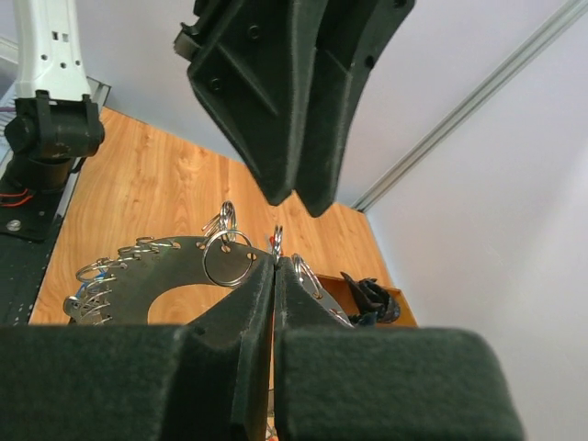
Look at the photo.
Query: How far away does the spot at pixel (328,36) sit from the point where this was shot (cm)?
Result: 17.1 centimetres, roughly.
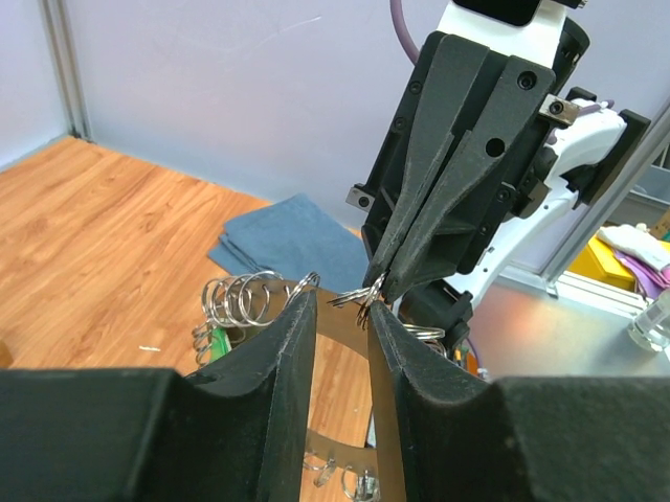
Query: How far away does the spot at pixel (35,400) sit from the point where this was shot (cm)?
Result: 3.3 centimetres, roughly.
